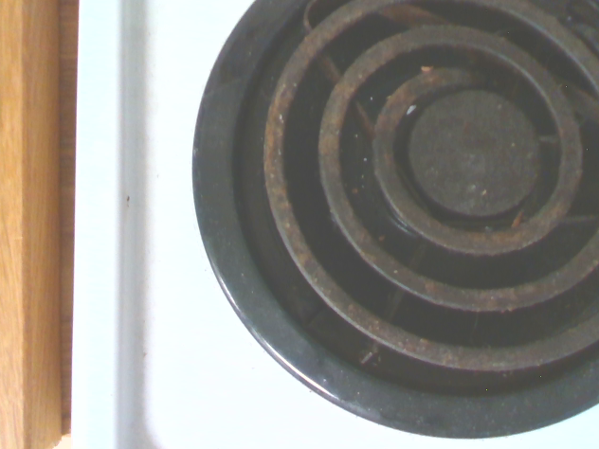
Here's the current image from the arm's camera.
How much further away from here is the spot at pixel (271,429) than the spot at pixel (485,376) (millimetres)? 39 millimetres
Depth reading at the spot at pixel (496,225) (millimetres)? 213 millimetres
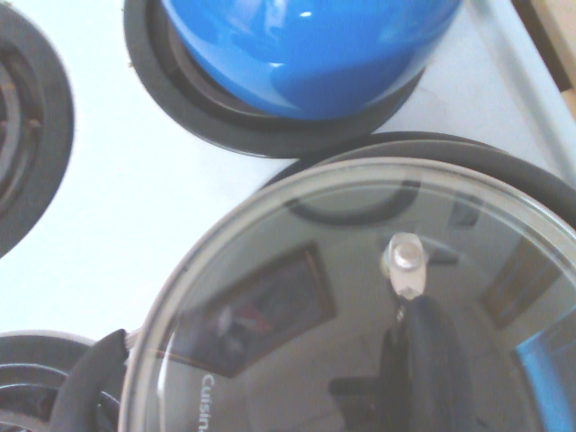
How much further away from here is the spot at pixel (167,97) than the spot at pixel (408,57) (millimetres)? 68 millimetres
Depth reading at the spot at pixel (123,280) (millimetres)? 338 millimetres
